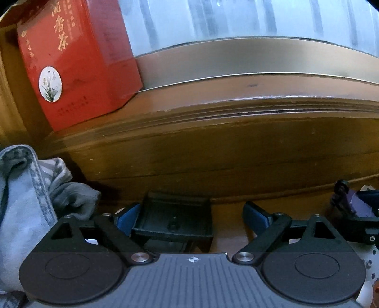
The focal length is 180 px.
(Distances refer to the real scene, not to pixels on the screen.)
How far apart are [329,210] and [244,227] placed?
0.294ft

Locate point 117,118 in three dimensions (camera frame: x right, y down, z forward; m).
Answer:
(-0.072, -0.041, 0.151)

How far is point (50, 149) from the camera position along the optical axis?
158mm

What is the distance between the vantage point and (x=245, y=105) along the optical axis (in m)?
0.12

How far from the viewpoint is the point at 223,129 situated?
0.13 meters

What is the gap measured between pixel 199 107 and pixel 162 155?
5.0 centimetres

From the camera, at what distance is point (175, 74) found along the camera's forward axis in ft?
0.76

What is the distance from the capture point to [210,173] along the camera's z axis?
0.501 ft

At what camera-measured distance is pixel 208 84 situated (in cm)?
17.7

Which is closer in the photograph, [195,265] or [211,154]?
[195,265]

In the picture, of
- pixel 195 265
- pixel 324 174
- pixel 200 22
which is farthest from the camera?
pixel 200 22

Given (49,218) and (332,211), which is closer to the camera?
(49,218)

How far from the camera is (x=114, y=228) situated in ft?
0.26

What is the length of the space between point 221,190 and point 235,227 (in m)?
0.04

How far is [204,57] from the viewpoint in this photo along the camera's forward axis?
0.22m

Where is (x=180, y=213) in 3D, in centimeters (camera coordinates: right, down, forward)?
(-1.1, 4.1, 13.8)

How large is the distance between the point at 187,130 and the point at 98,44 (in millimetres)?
130
